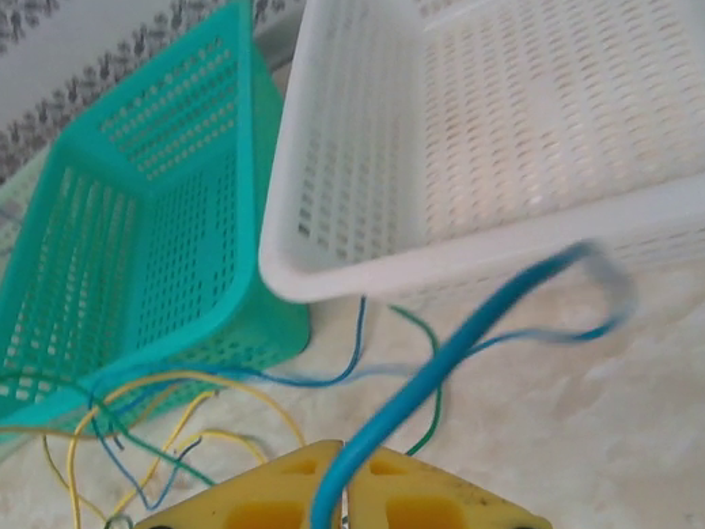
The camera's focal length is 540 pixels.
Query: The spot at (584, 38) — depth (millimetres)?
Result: 365 millimetres or so.
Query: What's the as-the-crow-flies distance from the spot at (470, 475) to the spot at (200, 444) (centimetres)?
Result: approx 19.6 centimetres
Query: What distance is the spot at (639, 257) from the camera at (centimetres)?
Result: Depth: 27.0 centimetres.
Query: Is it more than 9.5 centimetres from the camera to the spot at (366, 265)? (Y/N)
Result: Y
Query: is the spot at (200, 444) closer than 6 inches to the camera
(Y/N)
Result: N
